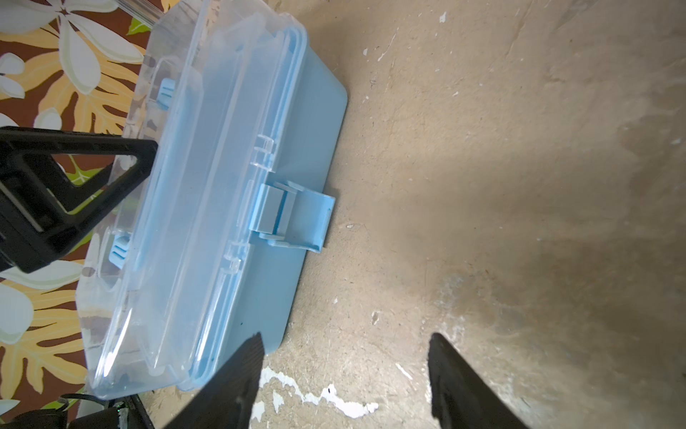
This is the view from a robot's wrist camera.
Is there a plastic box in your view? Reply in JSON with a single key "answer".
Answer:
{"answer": "yes"}
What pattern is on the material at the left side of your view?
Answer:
Large flowers and leaves
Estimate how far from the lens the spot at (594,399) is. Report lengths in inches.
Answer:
4.4 in
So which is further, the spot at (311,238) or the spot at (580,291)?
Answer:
The spot at (311,238)
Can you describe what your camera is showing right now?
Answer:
A light blue plastic box with a clear lid sits on a worn, brownish concrete-like surface beside a floral-patterned material, with a black object at the left and two dark gripper fingertips at the bottom edge.
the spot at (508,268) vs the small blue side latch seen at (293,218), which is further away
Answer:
The small blue side latch seen at (293,218)
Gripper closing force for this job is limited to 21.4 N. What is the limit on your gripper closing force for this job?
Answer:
The gripper closing force is limited to 21.4 N.
